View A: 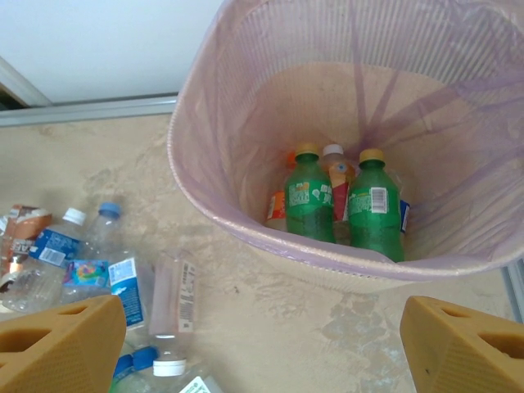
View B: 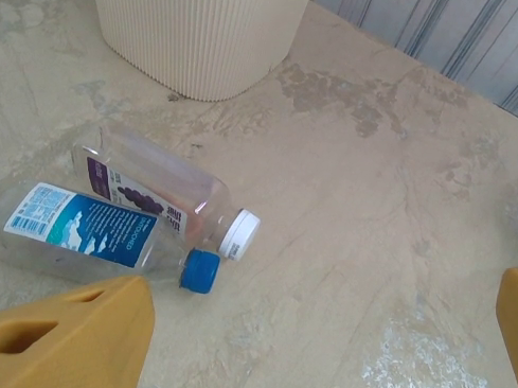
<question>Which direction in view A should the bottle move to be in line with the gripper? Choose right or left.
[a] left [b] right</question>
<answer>[a]</answer>
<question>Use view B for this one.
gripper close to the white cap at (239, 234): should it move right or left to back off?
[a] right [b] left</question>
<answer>[a]</answer>
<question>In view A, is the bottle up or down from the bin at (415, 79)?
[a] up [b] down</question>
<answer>[b]</answer>
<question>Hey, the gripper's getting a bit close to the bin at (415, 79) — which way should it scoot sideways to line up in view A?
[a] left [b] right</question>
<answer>[b]</answer>
